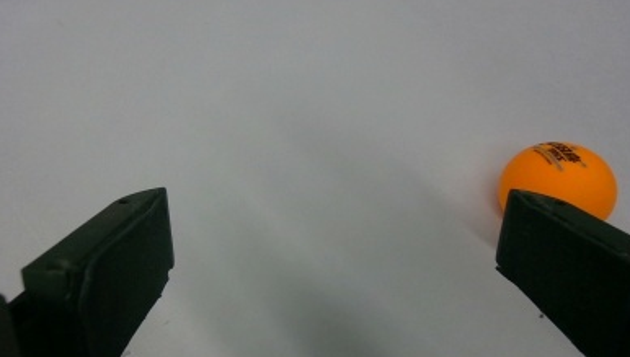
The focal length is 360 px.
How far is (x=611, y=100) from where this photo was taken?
19.8 cm

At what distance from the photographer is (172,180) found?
170 mm

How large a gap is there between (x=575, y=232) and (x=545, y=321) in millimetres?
99

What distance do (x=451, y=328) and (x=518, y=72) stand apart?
0.15 metres

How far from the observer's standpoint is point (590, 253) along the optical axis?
0.223ft

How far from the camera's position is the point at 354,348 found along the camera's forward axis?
0.458ft

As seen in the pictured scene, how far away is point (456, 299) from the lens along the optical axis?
0.489 feet

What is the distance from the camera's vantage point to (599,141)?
0.609 ft

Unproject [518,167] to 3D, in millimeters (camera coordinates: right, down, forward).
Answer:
(82, -5, 146)

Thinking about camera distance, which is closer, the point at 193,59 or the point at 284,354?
the point at 284,354

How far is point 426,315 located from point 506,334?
0.105 ft

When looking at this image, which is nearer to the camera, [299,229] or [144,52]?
[299,229]

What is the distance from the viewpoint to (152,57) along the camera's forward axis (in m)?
0.21

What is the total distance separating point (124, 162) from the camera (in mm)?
174

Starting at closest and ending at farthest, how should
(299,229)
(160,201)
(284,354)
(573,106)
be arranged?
1. (160,201)
2. (284,354)
3. (299,229)
4. (573,106)

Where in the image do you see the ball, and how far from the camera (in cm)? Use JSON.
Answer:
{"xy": [557, 178], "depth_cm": 13.3}

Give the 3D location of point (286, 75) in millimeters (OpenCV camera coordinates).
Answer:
(-16, -58, 201)

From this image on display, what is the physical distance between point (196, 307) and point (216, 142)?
0.08 metres
